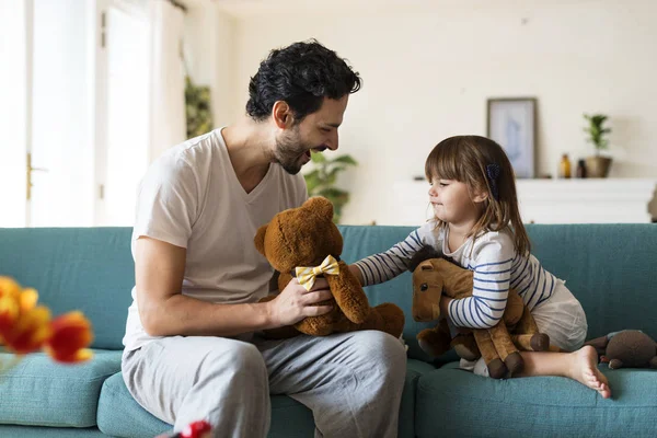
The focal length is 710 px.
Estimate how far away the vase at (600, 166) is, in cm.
621.1
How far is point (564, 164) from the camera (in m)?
6.320
